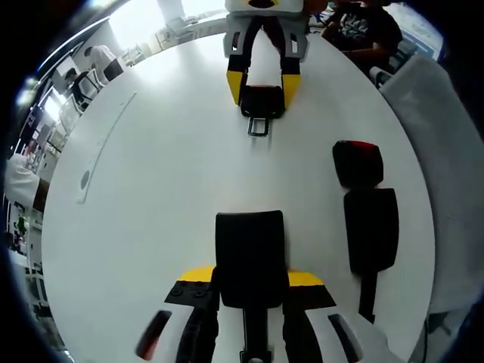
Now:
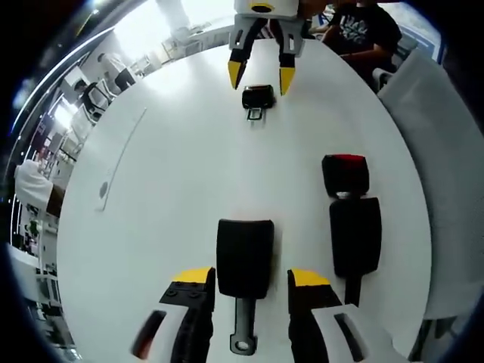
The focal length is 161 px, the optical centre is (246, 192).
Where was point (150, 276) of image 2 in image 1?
[133, 283]
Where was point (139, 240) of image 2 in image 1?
[119, 238]
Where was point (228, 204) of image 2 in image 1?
[230, 193]
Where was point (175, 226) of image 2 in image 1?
[162, 221]
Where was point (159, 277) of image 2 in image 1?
[144, 284]
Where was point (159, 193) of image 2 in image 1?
[143, 180]
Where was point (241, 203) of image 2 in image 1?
[248, 191]
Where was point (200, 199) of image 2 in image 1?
[195, 186]
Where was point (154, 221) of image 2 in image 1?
[136, 214]
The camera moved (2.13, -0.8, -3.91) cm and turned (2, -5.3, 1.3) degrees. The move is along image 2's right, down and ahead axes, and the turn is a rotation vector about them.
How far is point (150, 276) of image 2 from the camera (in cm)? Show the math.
Same point in image 1: (133, 283)
Lens distortion: too large to triangulate
Depth by eye: about 17.1 cm
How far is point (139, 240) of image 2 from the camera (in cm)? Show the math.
Same point in image 1: (119, 238)
Lens distortion: too large to triangulate
Depth by eye: about 19.3 cm
